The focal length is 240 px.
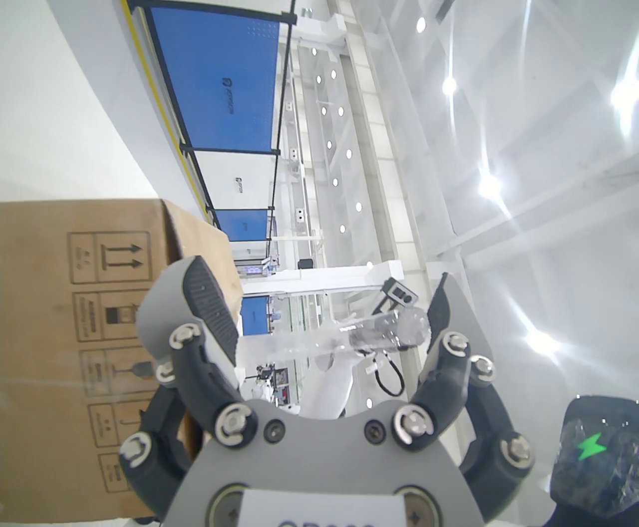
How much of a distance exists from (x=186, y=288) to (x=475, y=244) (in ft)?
16.222

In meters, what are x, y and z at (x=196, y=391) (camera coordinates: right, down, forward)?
(-0.037, 0.037, 0.066)

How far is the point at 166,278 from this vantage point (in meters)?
0.091

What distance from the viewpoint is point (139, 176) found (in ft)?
1.444

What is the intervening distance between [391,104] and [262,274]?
5.221m

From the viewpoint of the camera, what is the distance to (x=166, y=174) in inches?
89.41

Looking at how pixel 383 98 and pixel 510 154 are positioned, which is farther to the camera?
pixel 383 98

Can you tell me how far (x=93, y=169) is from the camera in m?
0.309

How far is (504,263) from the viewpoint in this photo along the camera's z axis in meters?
3.712

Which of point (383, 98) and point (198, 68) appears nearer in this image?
point (198, 68)

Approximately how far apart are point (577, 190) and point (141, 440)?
4436mm

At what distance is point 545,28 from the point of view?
2791 mm

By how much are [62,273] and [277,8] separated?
94.04 inches

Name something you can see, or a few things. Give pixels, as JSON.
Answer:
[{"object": "tape", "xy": [380, 329]}, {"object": "box", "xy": [74, 324]}]

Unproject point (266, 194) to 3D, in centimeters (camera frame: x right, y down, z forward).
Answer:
(-93.5, -109.0, 374.5)

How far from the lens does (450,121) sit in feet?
14.311

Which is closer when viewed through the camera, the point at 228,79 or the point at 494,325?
the point at 228,79

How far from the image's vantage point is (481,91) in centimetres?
376.1
